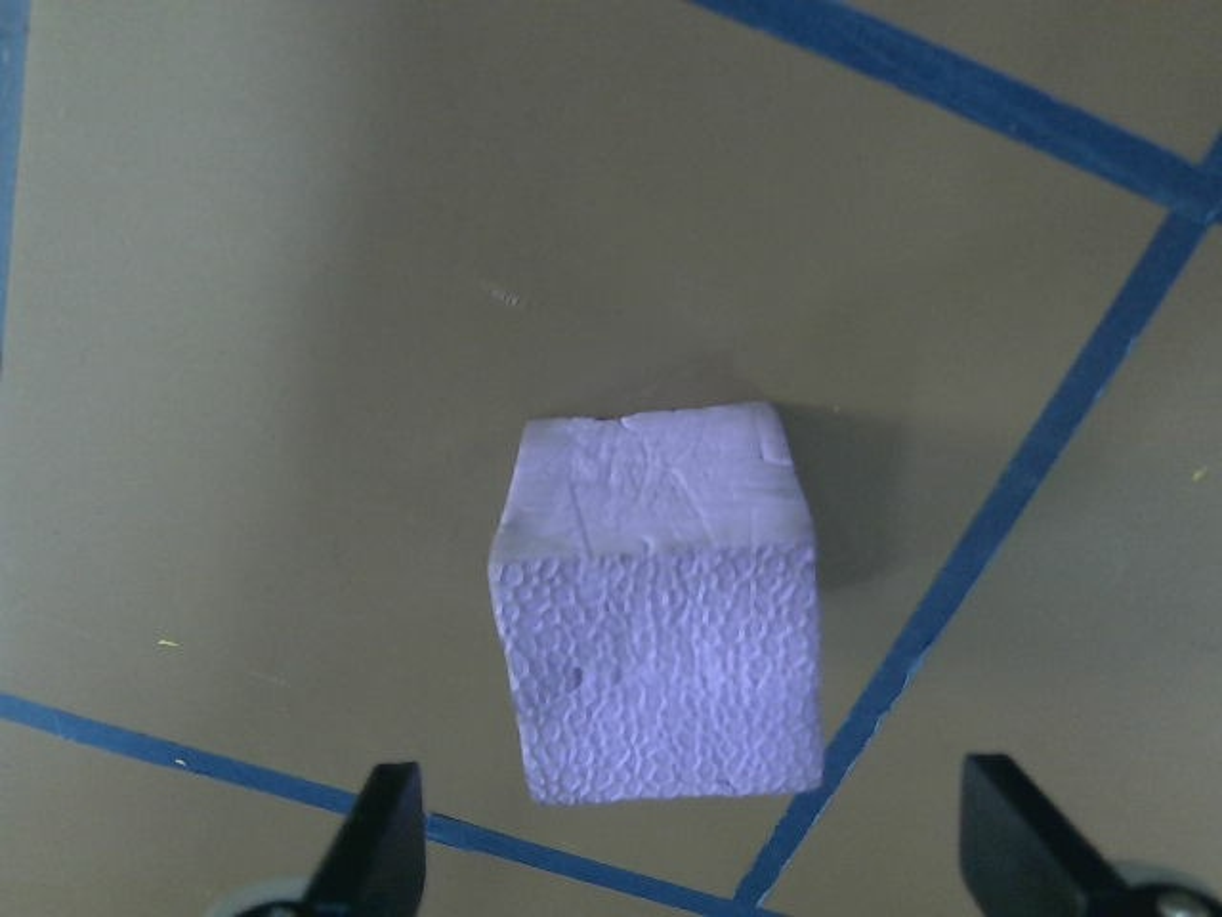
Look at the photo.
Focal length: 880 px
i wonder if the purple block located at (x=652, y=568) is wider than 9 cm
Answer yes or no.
No.
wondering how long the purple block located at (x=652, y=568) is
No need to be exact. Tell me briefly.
The real-world length of the purple block located at (x=652, y=568) comes to approximately 8 cm.
